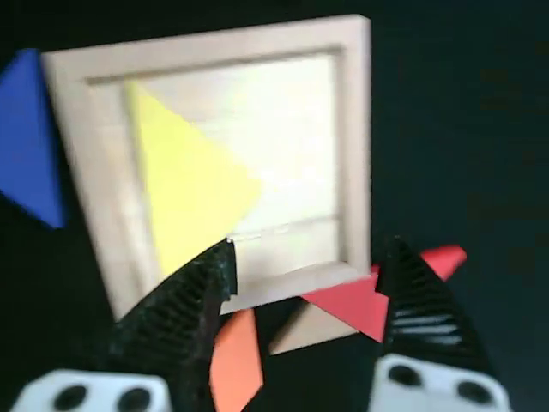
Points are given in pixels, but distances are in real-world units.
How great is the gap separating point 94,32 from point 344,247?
14.7 cm

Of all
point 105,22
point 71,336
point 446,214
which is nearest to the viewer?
point 105,22

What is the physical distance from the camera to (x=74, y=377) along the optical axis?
7.5cm

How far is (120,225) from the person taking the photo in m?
0.17

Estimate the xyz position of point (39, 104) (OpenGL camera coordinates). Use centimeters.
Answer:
(-8.5, 3.5, -14.5)

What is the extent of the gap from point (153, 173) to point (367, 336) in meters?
0.15

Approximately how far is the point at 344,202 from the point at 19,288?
151mm

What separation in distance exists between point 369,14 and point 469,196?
0.11m

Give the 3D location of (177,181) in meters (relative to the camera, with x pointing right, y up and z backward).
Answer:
(-0.040, 0.008, -0.168)

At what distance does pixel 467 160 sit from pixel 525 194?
5.0 centimetres

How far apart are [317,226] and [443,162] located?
7.5cm

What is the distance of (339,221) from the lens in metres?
0.20

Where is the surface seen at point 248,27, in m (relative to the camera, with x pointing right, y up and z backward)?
(-0.009, 0.070, -0.160)

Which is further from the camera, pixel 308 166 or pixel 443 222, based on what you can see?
pixel 443 222

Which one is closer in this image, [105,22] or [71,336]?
[105,22]

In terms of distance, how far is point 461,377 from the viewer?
0.249 ft

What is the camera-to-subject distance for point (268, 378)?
215mm

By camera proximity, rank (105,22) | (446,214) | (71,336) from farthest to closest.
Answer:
(446,214)
(71,336)
(105,22)

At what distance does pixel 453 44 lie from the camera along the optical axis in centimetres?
18.7

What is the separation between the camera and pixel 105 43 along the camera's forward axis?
0.15 m

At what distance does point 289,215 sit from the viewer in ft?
0.62

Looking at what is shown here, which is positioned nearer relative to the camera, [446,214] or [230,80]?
[230,80]

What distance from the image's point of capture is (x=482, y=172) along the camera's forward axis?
214 mm
